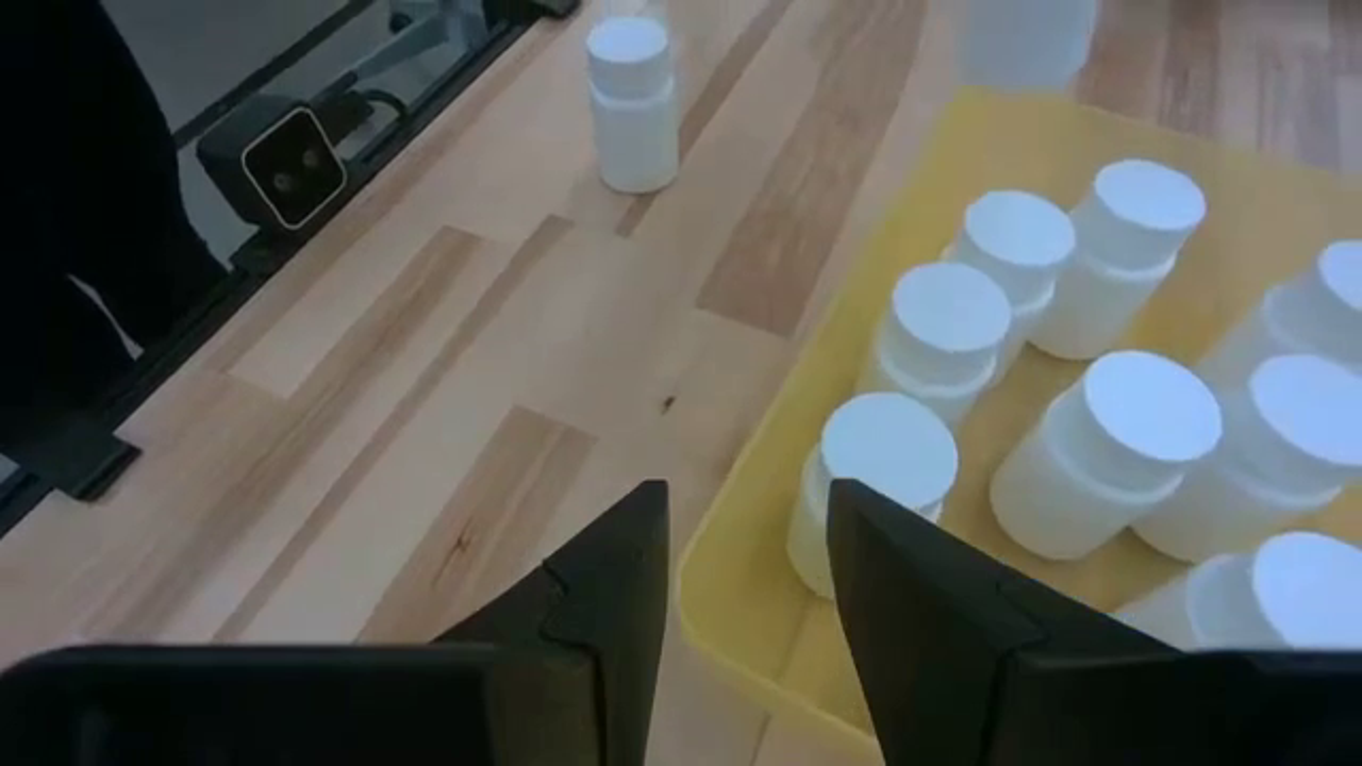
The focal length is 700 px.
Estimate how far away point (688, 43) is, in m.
0.417
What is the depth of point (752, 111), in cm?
37.9
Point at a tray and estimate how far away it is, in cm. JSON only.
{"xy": [1018, 141], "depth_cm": 28.7}
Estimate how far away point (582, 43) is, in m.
0.421
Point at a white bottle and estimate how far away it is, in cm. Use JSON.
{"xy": [1137, 215], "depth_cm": 22.8}
